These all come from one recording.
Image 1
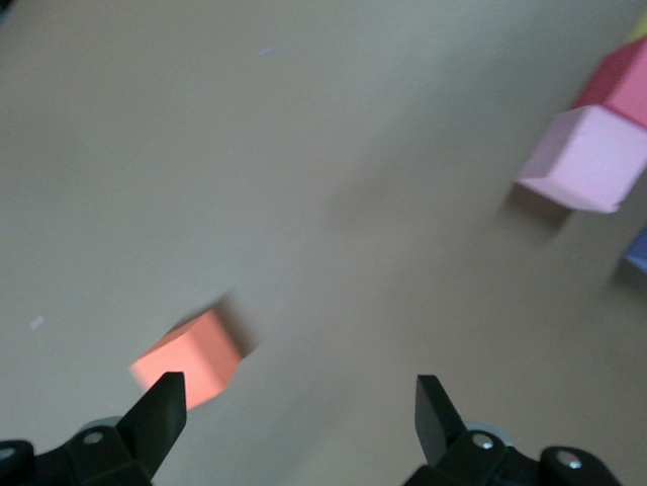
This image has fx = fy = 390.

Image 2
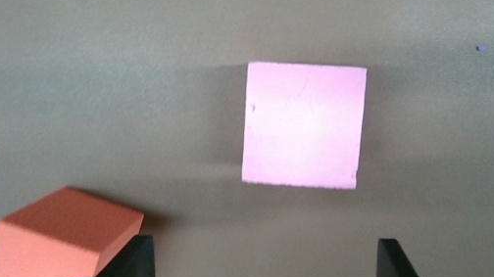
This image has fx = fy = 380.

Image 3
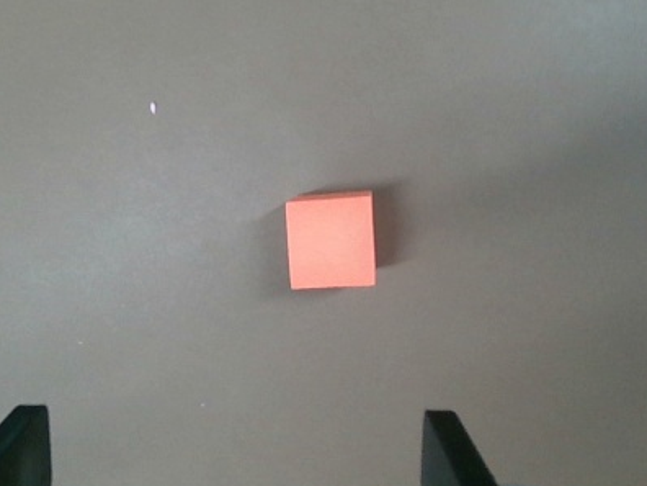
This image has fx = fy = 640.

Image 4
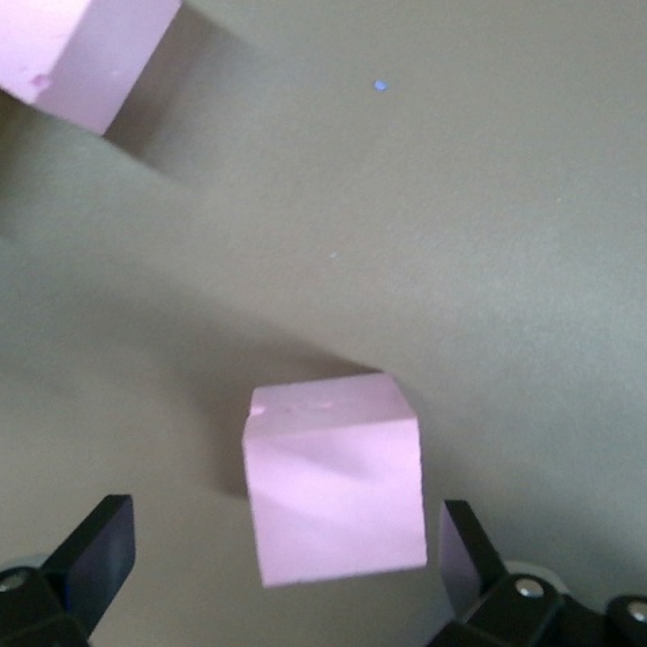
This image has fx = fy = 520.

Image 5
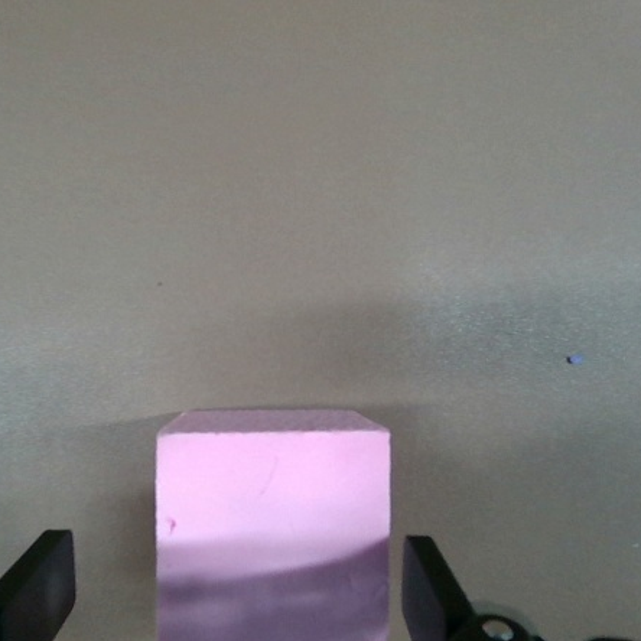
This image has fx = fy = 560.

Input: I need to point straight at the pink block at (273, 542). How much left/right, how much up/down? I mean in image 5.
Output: 10 millimetres to the right / 15 millimetres up
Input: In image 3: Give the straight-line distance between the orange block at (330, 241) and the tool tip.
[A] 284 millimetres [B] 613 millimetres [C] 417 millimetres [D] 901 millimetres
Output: [A] 284 millimetres
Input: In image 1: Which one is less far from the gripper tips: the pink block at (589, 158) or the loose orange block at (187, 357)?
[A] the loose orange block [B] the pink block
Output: [A] the loose orange block
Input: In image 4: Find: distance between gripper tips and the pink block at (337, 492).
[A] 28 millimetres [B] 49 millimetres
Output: [A] 28 millimetres
